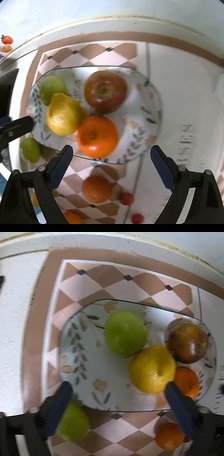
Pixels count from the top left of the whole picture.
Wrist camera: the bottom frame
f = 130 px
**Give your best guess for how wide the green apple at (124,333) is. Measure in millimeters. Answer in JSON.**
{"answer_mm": 57}

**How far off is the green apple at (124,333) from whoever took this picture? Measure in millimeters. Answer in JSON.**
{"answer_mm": 154}

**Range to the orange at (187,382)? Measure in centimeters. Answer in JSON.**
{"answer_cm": 16.5}

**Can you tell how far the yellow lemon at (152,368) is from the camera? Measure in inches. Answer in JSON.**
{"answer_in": 5.8}

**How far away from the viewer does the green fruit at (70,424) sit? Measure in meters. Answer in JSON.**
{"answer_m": 0.144}

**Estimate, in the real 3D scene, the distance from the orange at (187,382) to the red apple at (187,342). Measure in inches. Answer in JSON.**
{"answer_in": 2.2}

